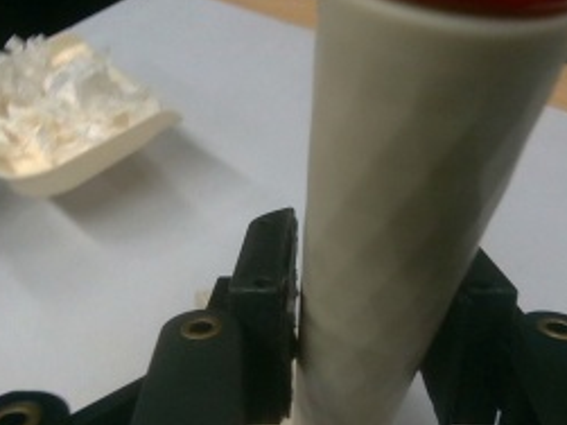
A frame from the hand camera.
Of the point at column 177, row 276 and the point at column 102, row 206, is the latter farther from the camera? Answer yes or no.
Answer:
Yes
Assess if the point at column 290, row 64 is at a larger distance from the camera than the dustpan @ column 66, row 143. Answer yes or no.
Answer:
Yes
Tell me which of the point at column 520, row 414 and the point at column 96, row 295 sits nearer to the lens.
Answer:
point at column 520, row 414
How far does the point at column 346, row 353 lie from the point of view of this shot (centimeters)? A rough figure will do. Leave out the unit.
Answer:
8
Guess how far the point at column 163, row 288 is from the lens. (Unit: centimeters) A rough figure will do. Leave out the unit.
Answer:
28
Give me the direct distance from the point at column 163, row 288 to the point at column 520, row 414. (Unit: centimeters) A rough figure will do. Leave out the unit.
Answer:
24
